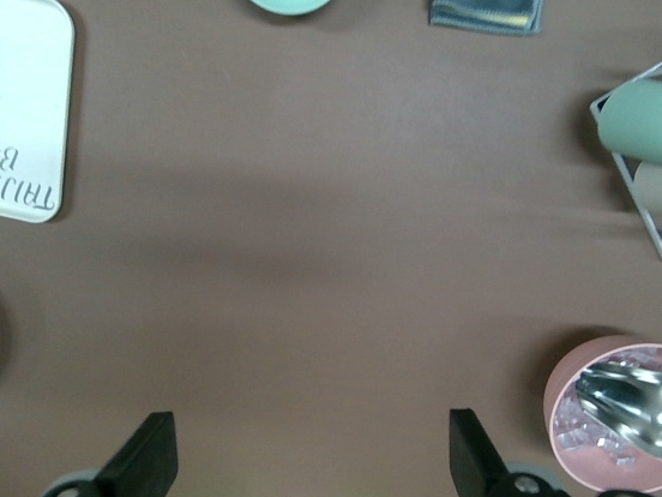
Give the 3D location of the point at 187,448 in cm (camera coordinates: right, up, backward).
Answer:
(-20.5, -28.6, -66.7)

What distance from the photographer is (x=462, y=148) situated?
21.63 inches

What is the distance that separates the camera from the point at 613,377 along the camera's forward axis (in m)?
0.543

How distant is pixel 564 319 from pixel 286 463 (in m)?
0.432

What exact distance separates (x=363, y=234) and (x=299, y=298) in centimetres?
11.9

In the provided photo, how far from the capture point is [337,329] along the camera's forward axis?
612 mm

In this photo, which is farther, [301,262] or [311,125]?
[301,262]

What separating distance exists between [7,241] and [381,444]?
568 mm

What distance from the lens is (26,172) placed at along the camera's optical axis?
583mm

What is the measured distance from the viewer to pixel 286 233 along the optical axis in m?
0.586

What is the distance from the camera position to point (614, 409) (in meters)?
0.543

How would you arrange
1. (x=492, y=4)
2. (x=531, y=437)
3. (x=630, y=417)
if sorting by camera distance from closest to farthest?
(x=492, y=4) < (x=630, y=417) < (x=531, y=437)

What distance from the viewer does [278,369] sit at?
630mm

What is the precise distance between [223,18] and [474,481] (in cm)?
54.9

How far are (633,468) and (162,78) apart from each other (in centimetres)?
75.3

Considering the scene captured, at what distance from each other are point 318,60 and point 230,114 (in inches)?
4.78

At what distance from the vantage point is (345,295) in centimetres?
60.1

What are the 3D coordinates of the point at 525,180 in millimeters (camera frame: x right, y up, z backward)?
(236, 82, -553)

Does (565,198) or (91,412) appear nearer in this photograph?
(565,198)

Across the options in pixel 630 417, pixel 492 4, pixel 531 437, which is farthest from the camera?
pixel 531 437

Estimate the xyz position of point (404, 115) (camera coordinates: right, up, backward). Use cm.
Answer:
(8.7, 15.6, -54.5)

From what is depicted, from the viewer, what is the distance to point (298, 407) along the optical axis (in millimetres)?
642

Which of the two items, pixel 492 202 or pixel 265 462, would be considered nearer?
pixel 492 202
